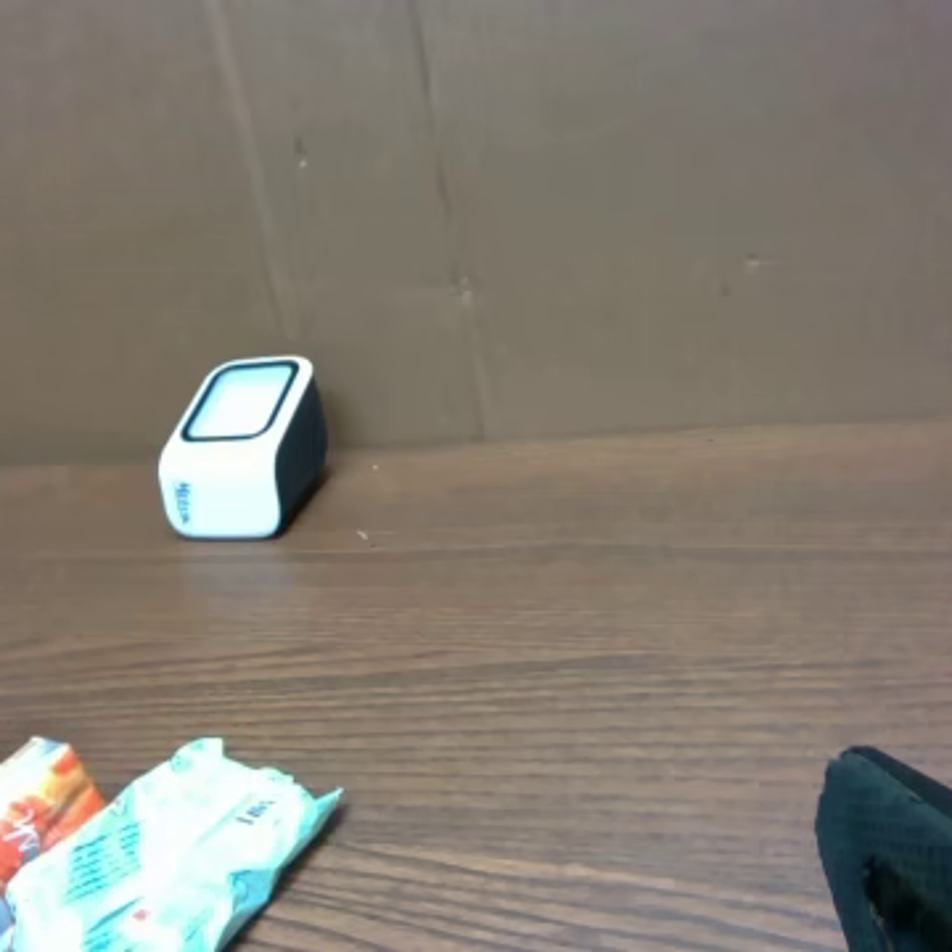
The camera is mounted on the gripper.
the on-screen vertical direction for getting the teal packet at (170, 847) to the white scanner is up
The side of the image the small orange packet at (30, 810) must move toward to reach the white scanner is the right.
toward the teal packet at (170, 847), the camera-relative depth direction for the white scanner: closer
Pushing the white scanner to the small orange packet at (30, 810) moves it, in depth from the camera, closer
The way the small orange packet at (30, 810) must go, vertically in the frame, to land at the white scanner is up.
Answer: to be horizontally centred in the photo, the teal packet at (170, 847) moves right.
